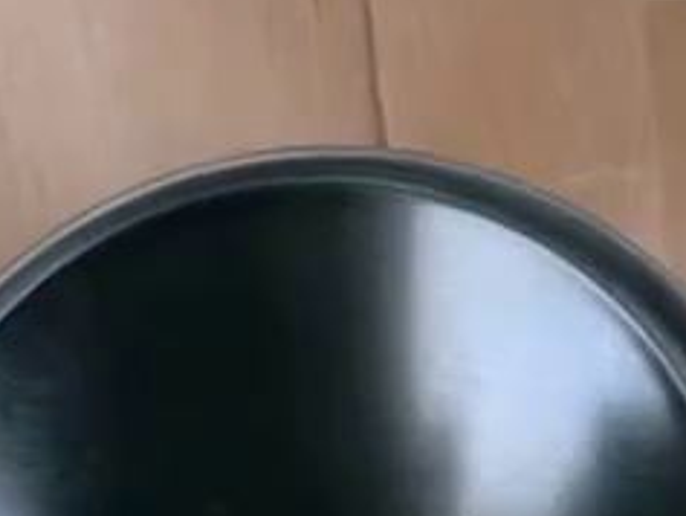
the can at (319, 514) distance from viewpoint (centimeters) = 6
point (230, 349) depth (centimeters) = 6
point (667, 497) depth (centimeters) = 7
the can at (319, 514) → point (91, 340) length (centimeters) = 2
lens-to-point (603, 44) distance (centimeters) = 17
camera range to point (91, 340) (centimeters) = 6
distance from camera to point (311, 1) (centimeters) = 16
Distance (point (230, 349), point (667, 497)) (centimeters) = 3
